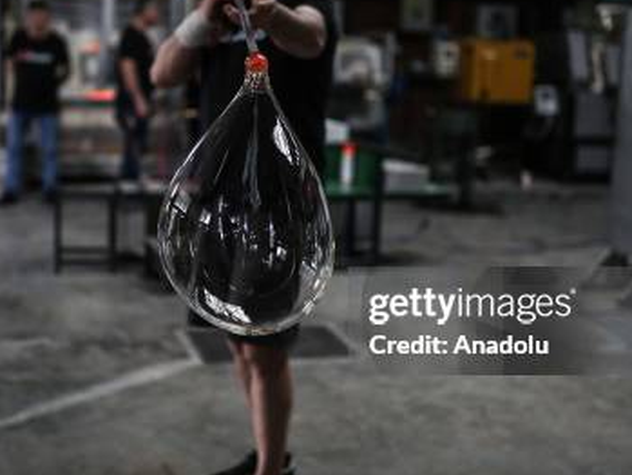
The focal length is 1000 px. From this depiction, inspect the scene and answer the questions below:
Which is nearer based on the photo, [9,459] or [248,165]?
[248,165]

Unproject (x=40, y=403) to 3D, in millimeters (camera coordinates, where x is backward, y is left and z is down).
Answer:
(-3426, 949, 572)

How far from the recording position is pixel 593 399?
3721mm

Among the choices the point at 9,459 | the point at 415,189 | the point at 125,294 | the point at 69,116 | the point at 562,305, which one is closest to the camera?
the point at 562,305

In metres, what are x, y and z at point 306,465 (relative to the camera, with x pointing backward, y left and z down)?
(-3.00, 0.03, 0.67)

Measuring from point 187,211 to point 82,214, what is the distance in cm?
618

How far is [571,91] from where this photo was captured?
10043 mm

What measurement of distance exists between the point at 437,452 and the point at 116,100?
5.19 m

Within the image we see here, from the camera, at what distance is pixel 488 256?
20.9 ft

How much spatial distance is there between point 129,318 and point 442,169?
17.0ft

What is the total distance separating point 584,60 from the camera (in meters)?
10.2

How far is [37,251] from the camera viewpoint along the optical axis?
19.3ft

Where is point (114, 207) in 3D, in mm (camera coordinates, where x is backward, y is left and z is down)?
(-5324, 1079, -160)

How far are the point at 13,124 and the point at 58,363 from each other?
13.1 feet

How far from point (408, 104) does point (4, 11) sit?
17.2 feet

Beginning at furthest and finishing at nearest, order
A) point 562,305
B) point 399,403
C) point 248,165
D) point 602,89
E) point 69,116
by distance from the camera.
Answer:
1. point 602,89
2. point 69,116
3. point 399,403
4. point 562,305
5. point 248,165

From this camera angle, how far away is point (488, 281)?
5.88ft

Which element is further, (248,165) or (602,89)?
(602,89)

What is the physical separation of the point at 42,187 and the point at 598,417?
5845 mm

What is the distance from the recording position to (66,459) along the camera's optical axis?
9.71ft

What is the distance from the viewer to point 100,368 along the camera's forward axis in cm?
383

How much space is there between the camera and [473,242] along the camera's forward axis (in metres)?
6.78
